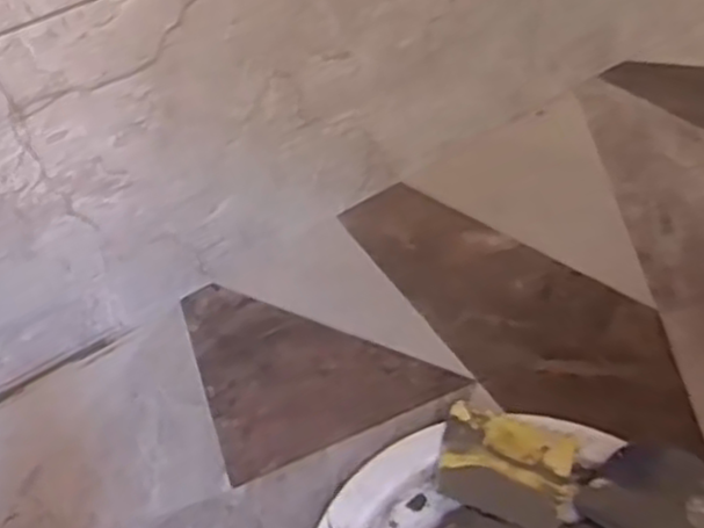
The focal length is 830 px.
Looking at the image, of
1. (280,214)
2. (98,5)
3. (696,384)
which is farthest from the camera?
(280,214)

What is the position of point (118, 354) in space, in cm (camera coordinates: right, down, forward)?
(-19.1, 7.4, 66.7)

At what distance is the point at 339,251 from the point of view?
0.753m

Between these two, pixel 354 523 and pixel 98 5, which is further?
pixel 354 523

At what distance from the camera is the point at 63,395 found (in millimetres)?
642

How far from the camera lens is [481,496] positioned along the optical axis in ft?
1.912

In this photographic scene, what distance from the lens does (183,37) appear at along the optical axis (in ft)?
1.757

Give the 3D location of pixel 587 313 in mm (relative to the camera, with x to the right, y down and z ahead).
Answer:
(189, 40, 703)

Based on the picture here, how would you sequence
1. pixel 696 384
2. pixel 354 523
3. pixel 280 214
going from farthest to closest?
pixel 280 214 → pixel 696 384 → pixel 354 523

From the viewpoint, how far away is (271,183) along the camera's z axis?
0.690m

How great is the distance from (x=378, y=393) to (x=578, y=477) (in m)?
0.152

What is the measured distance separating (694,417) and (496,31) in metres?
0.352

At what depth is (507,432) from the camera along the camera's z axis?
0.611 metres

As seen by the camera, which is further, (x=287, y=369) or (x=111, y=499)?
(x=287, y=369)

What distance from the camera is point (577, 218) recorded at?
0.809 m

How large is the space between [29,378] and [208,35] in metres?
0.314

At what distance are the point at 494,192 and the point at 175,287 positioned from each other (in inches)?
14.09

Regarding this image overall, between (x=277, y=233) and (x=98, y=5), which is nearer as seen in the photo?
(x=98, y=5)

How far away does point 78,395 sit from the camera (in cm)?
64.2

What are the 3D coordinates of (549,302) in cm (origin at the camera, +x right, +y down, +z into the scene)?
(16.1, 3.1, 71.0)

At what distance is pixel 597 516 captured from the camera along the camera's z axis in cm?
57.1

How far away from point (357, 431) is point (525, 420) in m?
0.123

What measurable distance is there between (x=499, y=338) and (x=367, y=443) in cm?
14.2
